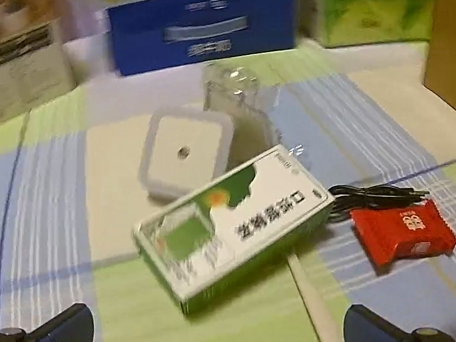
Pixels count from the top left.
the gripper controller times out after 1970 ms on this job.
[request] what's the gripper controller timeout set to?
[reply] 1970 ms
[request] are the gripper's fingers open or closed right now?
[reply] open, set wide apart
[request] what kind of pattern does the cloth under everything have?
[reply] it has a pattern of stripes and blocks in pale blue, green and cream.
[request] Not the length, the width: how wide is the green-and-white box at (x=234, y=230)?
[reply] Approx. 57 mm
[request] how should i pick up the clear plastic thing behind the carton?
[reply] gently, without squeezing hard
